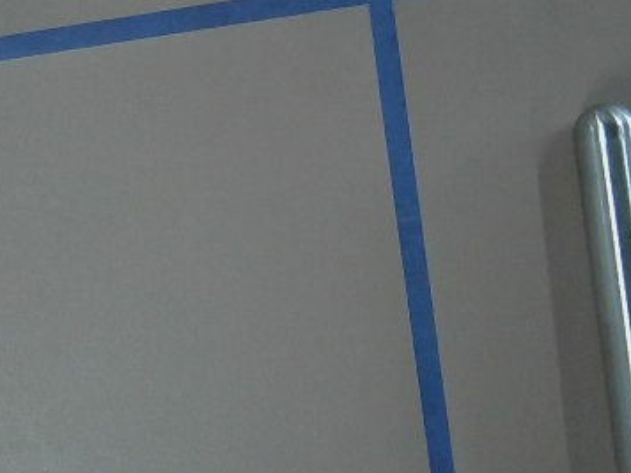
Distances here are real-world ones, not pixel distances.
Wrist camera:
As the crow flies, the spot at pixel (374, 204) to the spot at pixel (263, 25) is 0.09 metres.
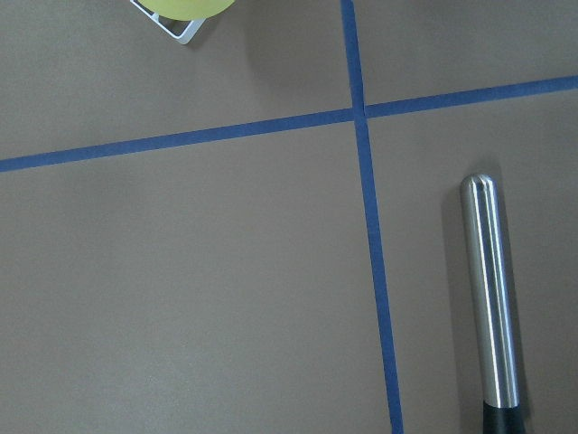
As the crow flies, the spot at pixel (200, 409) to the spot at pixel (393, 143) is 0.27 metres.
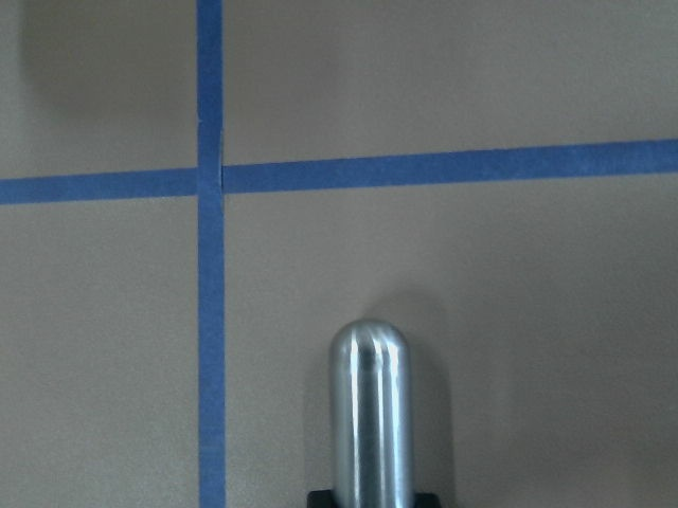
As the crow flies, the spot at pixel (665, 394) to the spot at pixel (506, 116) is 0.09 metres.
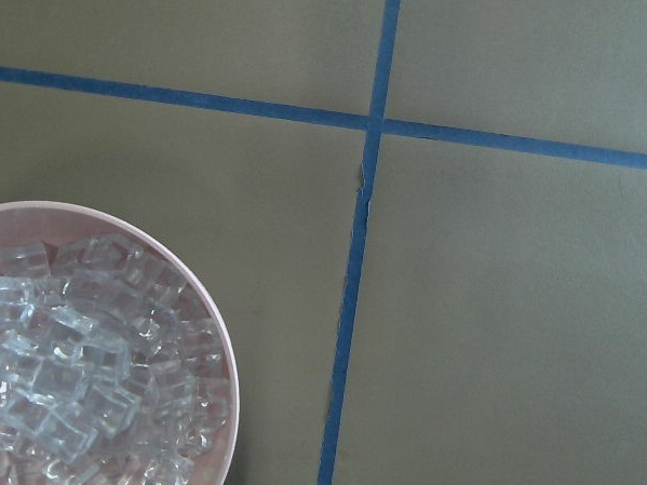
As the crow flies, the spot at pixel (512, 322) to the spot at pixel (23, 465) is 0.32 metres.
